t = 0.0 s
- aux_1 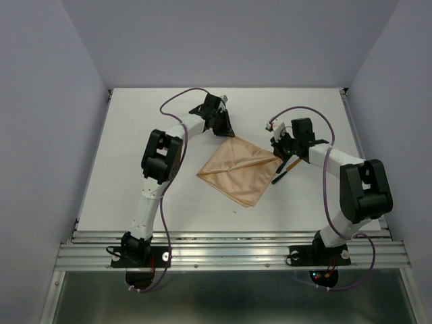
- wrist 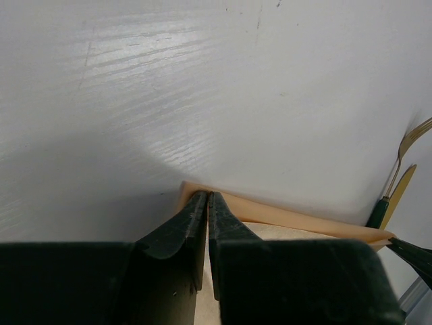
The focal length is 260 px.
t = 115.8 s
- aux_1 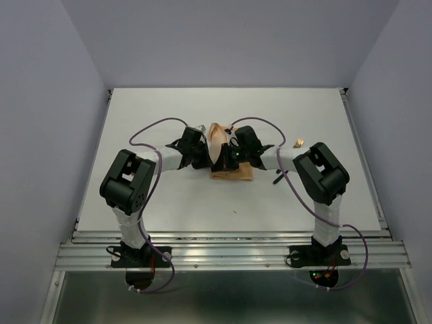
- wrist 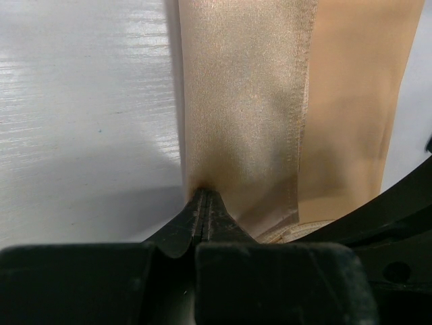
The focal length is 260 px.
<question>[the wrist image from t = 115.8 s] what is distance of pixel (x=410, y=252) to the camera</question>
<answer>9.2 cm</answer>
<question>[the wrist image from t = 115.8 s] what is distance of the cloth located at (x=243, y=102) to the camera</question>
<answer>14.2 cm</answer>
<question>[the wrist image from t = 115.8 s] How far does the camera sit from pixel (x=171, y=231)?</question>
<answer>8.8 cm</answer>
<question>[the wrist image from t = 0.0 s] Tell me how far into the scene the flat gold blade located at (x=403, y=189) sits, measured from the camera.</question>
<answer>32.4 cm</answer>
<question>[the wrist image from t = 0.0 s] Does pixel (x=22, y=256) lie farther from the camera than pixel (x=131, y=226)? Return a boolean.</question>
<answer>false</answer>
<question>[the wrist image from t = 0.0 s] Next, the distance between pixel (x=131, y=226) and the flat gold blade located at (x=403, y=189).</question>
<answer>33.4 cm</answer>
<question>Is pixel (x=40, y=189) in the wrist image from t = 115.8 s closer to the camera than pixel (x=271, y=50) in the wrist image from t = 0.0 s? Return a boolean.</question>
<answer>true</answer>
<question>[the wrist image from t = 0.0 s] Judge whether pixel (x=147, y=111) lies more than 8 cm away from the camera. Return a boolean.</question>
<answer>true</answer>
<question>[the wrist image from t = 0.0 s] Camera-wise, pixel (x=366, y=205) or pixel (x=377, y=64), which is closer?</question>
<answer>pixel (x=377, y=64)</answer>
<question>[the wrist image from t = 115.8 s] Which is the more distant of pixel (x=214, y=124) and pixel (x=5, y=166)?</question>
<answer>pixel (x=214, y=124)</answer>
